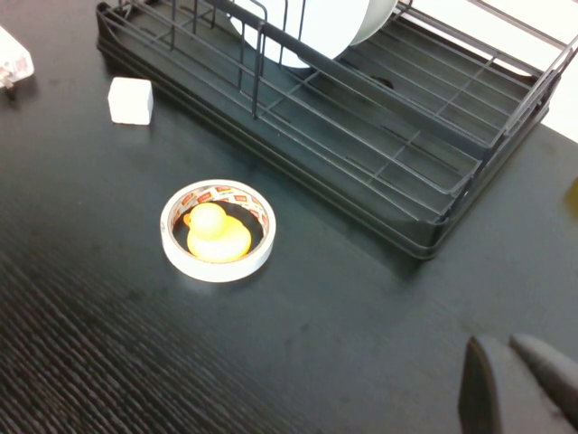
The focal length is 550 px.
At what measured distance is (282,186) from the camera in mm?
511

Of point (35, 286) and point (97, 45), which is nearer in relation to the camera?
point (35, 286)

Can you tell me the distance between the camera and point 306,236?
47.9 centimetres

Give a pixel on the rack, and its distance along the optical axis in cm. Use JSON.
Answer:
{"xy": [379, 164], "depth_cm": 53.0}

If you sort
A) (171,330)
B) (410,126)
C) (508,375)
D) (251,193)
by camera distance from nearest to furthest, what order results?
(508,375) < (171,330) < (251,193) < (410,126)

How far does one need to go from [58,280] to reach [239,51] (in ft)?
1.067

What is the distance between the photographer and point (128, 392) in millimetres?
376

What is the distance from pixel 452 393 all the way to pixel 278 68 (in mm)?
381

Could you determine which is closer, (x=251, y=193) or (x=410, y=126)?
(x=251, y=193)

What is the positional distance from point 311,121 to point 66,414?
0.344m

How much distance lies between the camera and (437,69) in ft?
2.110

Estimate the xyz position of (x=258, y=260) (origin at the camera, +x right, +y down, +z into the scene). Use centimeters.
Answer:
(-2.3, 2.5, 44.3)

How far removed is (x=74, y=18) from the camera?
24.50 inches

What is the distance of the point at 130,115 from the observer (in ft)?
1.733

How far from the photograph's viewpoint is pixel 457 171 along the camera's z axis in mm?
541

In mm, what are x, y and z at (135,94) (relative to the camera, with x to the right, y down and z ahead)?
(-144, -127, 520)

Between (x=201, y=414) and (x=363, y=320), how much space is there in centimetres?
14.3

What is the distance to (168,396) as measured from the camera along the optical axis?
14.87 inches
